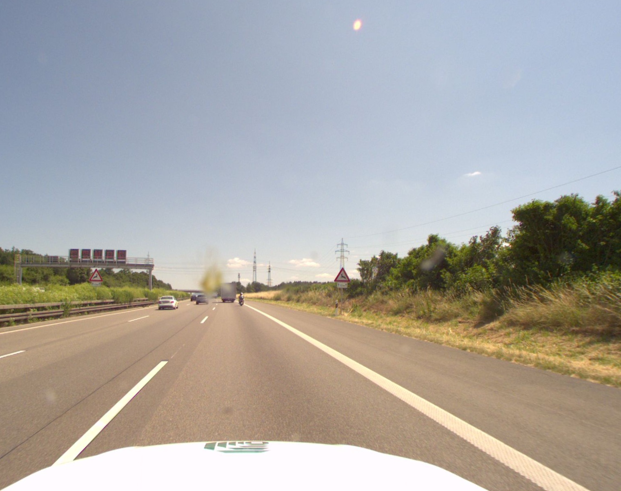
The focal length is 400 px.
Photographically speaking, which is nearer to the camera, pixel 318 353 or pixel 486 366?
pixel 486 366

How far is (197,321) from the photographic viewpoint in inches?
820

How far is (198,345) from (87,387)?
5.14 metres

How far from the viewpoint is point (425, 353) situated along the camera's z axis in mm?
10014

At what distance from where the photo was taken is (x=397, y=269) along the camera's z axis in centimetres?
3192

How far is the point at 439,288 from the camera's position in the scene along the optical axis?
79.5 ft

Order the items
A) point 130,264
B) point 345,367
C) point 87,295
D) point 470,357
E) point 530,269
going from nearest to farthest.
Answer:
point 345,367, point 470,357, point 530,269, point 87,295, point 130,264

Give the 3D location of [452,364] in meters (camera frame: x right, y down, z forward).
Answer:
(2.77, 2.42, 8.54)

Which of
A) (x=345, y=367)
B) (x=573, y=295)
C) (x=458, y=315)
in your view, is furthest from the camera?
(x=458, y=315)

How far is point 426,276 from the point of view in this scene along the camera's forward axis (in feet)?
80.0

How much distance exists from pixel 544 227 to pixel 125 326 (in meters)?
18.1

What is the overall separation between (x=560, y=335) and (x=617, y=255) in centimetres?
471

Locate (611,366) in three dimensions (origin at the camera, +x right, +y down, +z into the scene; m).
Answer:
(5.88, 2.47, 9.15)

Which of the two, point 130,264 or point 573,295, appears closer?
point 573,295

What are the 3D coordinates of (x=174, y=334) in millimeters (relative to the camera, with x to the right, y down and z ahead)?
(-5108, 3266, 13873)

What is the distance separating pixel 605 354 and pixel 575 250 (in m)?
7.38

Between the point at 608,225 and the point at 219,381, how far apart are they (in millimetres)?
15275

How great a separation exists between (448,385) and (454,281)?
54.4 feet

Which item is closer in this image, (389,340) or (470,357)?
(470,357)

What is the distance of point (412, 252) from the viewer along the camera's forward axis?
3015 cm

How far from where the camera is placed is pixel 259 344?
11419mm

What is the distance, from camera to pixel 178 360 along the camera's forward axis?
330 inches

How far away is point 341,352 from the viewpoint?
10.0 meters
